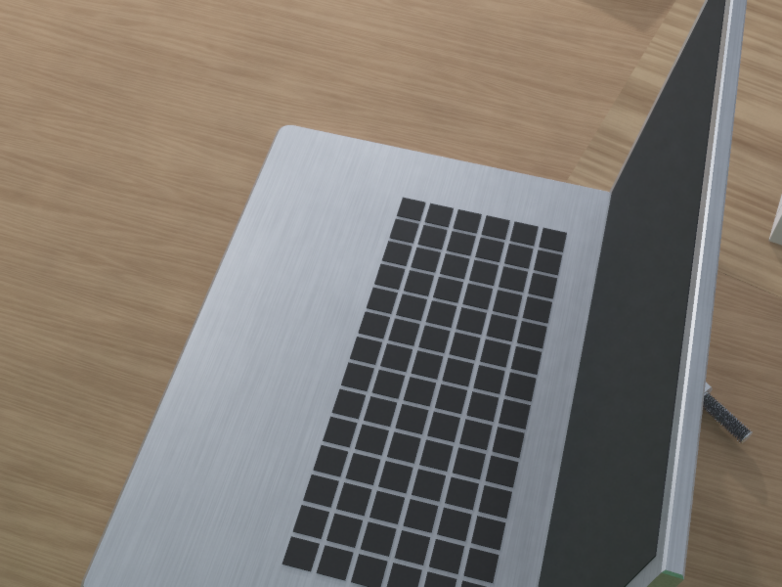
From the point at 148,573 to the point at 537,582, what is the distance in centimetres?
20.6

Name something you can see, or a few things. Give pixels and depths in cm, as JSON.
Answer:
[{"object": "bolt", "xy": [724, 417], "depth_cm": 64.9}]

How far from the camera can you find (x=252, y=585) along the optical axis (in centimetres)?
58.2

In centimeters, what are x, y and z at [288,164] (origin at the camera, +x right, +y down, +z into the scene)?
(-6.9, -8.7, 75.0)

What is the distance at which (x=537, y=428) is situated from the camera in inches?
25.20

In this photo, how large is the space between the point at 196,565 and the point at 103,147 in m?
0.323

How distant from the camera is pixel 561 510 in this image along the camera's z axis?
0.575 meters

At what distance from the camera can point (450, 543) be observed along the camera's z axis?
59.7 cm

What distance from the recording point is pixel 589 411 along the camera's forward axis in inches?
22.79

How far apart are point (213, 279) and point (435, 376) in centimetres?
15.5

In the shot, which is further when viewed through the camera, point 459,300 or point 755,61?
point 755,61

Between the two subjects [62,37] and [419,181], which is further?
[62,37]

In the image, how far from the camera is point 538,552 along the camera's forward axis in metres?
0.597

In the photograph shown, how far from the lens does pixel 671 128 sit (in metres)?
0.589

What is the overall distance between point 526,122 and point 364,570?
1.177 feet

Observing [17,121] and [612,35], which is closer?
[17,121]

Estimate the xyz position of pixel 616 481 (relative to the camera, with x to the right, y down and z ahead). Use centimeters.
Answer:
(9.6, 8.0, 47.2)

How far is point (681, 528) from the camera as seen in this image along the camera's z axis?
37.9cm
